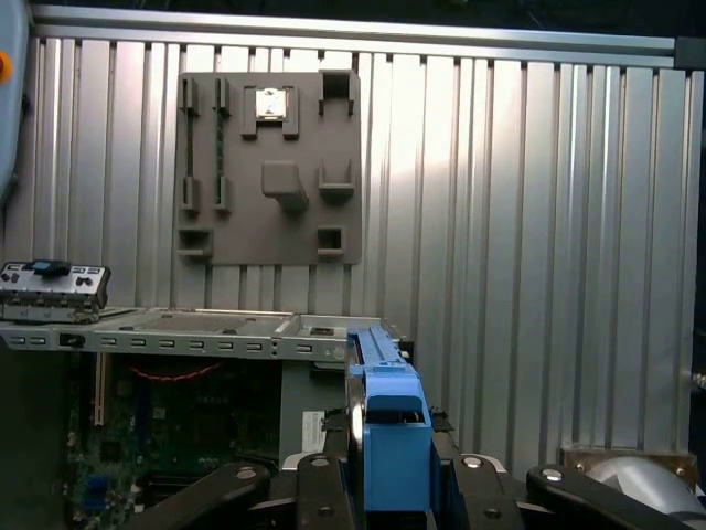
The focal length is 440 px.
Query: How much distance separates the camera from the spot at pixel (628, 285), in cm? A rough figure will do. Number only.
Result: 51
Query: Checking: how far is the spot at pixel (226, 300) from the spot at pixel (628, 285), in cm? A rough figure will do. Number only.
Result: 47
Query: camera distance: the spot at pixel (456, 19) less than the spot at pixel (184, 436)? Write 1 for yes and 0 for no.
Result: 0
Query: Looking at this photo, what's the depth of the spot at pixel (226, 300), in cm? A rough figure will do. Number only.
Result: 50
Query: Tell me how far into the scene the spot at pixel (618, 310) sits, measured from the camera. (in cm) A rough figure will do. Number only.
Result: 51
Query: Give me the range from the camera to the spot at pixel (124, 437). (in cm) A rough figure will do. Number only.
Result: 48
Query: How far is the spot at pixel (432, 163) from me, looking through this camera, in cm? A rough figure will do. Number only.
Result: 51
